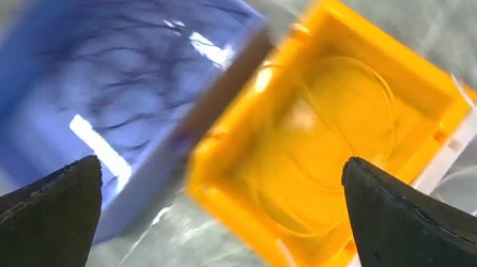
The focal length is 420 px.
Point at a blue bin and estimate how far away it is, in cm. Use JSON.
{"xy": [120, 0], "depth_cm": 39.2}
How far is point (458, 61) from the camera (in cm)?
33.4
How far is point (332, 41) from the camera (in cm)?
33.2
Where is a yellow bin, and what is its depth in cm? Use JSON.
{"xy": [341, 91], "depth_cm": 34.7}
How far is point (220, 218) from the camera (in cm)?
32.5
